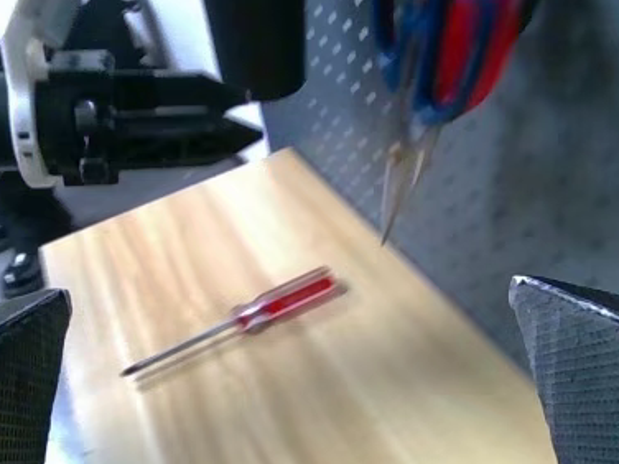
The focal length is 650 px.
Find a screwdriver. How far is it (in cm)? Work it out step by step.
Pixel: (316, 287)
Endpoints: (121, 374), (335, 278)
Span in pixels = √((335 − 121)² + (374 − 278)²) = 235 px
Real span ≈ 18.3 cm
Depth = focal length × real span ÷ span in pixels = 650 × 18.3 ÷ 235 = 50.6 cm
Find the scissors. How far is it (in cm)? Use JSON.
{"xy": [445, 48], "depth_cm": 28.0}
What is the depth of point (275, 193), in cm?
65.0
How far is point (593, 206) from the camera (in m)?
0.291
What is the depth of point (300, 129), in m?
0.649
